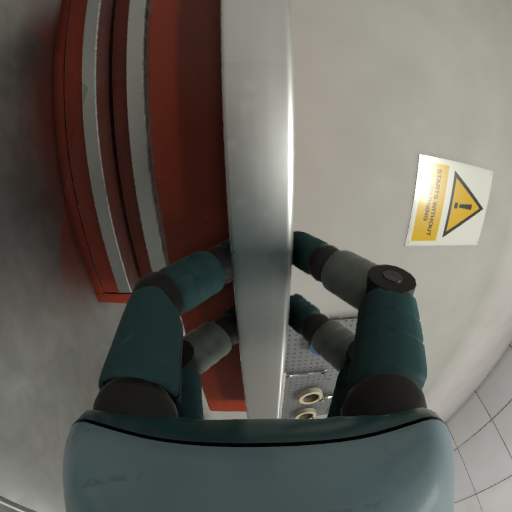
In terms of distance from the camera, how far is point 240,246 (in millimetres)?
92

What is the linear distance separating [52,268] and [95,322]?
14.9 cm

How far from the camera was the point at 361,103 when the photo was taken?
52.8 centimetres

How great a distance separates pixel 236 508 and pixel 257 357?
10.5 centimetres

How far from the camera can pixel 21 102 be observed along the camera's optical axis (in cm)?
17.5

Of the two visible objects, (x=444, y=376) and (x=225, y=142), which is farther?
(x=444, y=376)

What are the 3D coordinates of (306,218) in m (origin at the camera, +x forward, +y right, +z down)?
(0.676, 0.141, -0.104)

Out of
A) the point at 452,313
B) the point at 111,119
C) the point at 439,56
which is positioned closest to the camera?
the point at 111,119

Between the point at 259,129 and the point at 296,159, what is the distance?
1.892 ft

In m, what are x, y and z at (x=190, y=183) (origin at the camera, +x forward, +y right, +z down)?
(0.114, -0.032, -0.035)

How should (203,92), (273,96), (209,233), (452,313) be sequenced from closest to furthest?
(273,96)
(203,92)
(209,233)
(452,313)

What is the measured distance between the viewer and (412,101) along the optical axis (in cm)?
51.2

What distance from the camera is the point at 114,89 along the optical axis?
0.247 meters

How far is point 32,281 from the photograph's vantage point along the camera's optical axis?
239mm

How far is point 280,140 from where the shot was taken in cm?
7.5

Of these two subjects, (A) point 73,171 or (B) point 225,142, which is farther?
(A) point 73,171

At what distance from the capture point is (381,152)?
588 millimetres

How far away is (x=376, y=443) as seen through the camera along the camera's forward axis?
0.026 m

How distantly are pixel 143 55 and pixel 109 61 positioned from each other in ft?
0.257

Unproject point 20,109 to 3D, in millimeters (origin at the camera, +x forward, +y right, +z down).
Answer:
(178, -310, -193)

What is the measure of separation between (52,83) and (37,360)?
40.9 cm

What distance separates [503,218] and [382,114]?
752 mm

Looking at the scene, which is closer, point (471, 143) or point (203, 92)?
point (203, 92)
